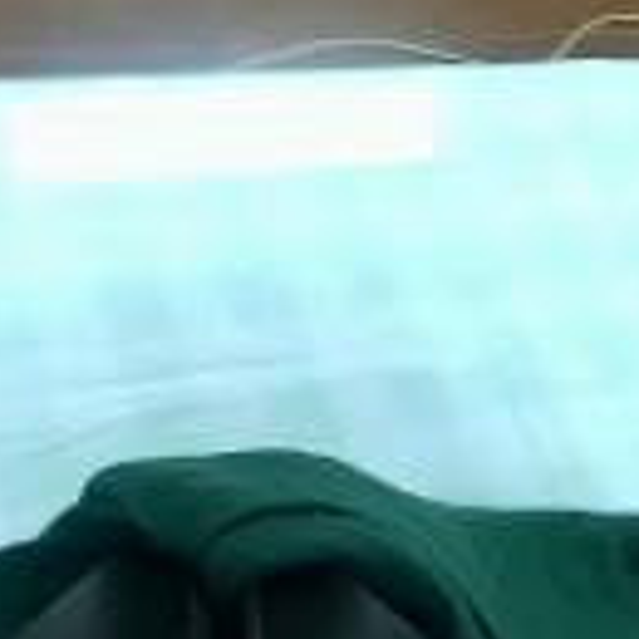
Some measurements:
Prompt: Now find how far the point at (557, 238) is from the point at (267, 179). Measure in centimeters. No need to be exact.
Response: 21 cm.

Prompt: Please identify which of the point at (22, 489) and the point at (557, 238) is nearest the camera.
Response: The point at (22, 489).

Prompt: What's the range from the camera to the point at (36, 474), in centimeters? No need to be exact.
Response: 57 cm.

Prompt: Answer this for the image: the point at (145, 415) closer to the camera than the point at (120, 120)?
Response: Yes.

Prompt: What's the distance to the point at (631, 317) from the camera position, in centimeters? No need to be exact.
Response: 79 cm.

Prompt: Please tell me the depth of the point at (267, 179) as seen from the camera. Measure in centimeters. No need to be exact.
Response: 73 cm.

